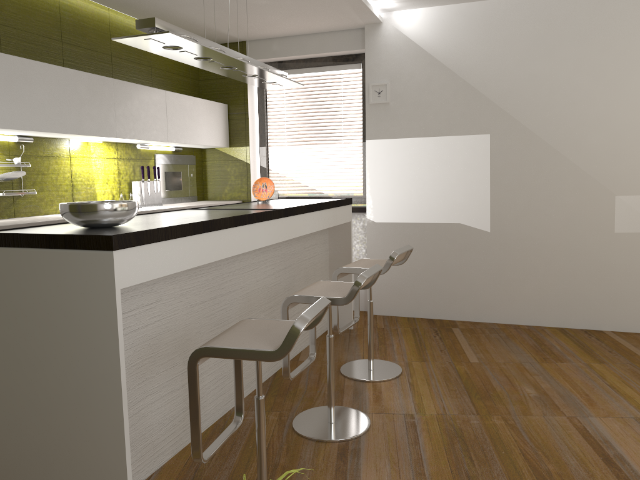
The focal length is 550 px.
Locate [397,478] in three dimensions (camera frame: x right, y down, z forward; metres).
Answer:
(0.34, 1.05, 2.43)

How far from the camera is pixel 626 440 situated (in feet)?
8.96

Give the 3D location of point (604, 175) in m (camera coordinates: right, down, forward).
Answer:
(2.30, -0.52, 4.48)

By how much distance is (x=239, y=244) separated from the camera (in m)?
2.82

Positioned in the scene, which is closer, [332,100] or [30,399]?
[30,399]

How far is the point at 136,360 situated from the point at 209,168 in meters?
3.67

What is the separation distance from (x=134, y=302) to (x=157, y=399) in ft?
1.62

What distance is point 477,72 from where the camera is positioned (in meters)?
4.71

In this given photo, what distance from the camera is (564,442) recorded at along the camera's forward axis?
2.73m

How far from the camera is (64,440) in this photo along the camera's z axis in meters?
2.12

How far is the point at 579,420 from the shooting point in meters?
2.97

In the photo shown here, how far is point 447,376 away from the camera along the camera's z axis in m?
3.64

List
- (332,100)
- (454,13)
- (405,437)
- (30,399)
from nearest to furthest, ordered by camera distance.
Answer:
(30,399), (405,437), (454,13), (332,100)

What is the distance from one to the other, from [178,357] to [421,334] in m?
2.45

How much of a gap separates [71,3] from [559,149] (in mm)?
3967

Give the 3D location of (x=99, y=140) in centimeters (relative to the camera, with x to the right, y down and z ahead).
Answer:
(-171, -77, 430)

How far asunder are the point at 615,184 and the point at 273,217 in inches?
116

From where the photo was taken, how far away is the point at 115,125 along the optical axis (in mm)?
4092

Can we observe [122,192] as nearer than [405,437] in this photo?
No

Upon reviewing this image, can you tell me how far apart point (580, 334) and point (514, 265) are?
0.76 meters

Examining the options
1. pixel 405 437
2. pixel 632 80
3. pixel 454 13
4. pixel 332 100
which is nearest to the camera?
pixel 405 437

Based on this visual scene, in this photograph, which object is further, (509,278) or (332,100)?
(332,100)

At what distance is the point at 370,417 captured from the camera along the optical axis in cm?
305
